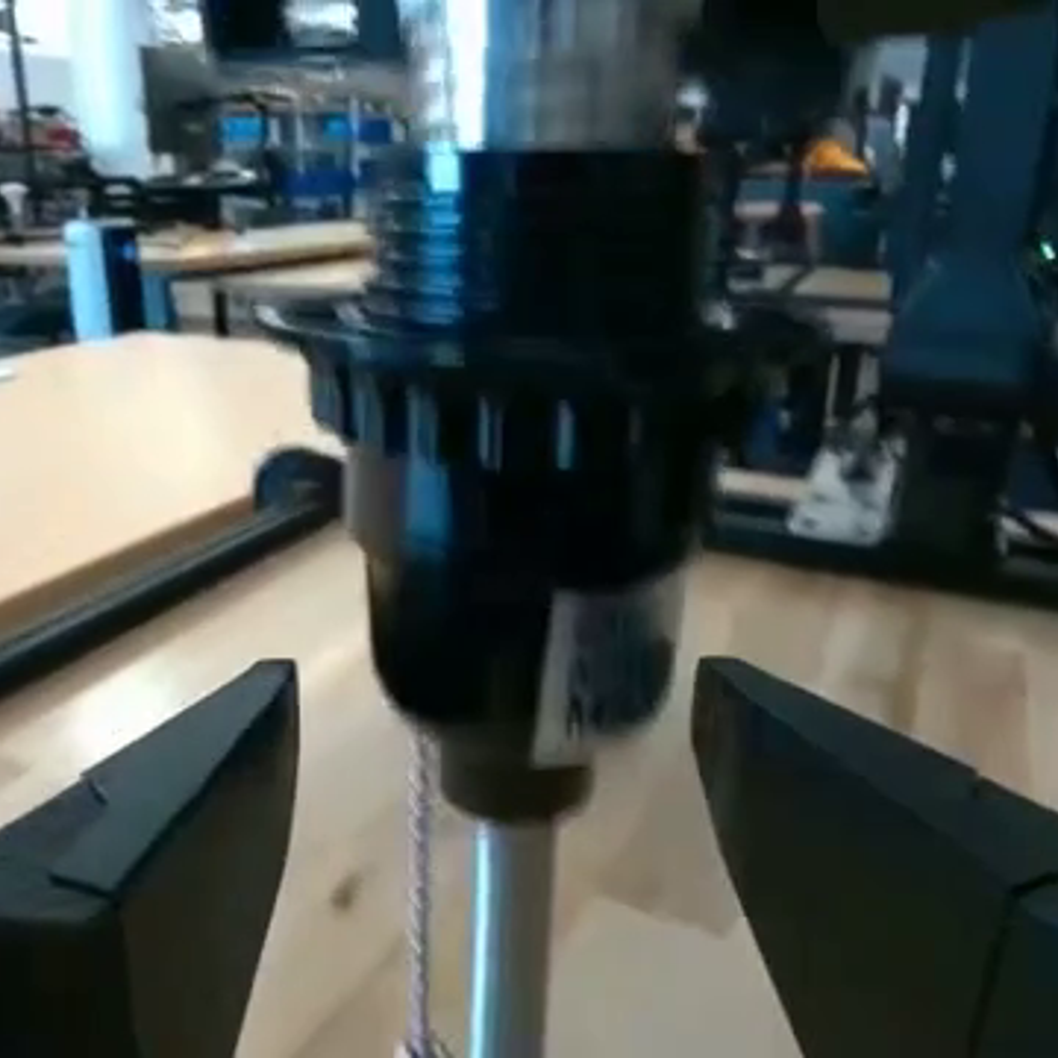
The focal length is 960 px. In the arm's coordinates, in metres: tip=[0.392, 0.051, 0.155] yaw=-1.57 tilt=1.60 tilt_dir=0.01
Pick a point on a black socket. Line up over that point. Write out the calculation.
Black socket: at (533, 501)
Going straight down, the gripper lands at: (511, 702)
Gap right in the picture ≈ 0.000 m
Gap up in the picture ≈ -0.011 m (measured parallel to the ground, though from here the point appears above the landing spot)
Picture right, in the arm's axes = (cos(yaw), sin(yaw)) = (cos(-1.57), sin(-1.57)) = (0.001, -1.000)
Picture up, in the arm's axes = (-sin(yaw), cos(yaw)) = (1.000, 0.001)
Move = gap right · picture right + gap up · picture up = 0.000 · (0.001, -1.000) + (-0.011) · (1.000, 0.001) = (-0.011, 0.000) m
Target = tip + move = (0.392, 0.051) + (-0.011, 0.000) = (0.381, 0.051) m
Length of the move = √((-0.011)² + 0.000²) = 0.011 m
Lined up to begin with (within 0.02 m)? 0.011 < 0.02, so yes
